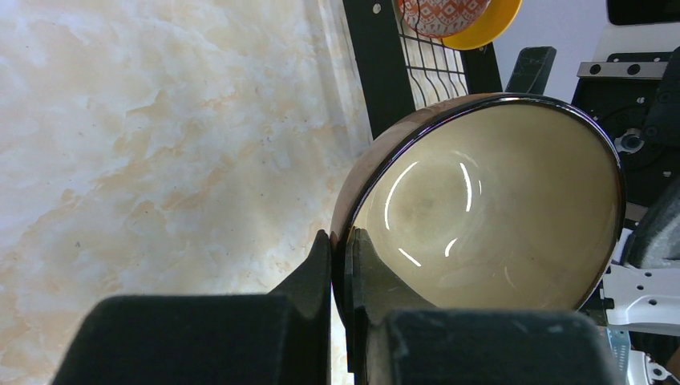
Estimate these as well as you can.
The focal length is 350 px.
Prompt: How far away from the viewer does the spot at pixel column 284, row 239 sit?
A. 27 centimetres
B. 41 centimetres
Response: A

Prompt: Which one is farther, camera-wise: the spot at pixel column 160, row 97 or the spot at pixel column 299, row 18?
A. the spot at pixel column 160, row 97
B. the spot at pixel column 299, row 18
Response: B

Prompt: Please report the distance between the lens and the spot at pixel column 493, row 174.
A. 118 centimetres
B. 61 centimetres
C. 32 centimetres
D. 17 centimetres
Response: D

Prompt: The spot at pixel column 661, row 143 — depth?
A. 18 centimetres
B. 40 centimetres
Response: A

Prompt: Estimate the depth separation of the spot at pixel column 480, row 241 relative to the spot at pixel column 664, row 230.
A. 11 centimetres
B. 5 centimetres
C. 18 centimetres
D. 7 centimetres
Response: B

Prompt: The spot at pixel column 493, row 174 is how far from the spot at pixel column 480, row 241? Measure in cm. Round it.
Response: 3 centimetres

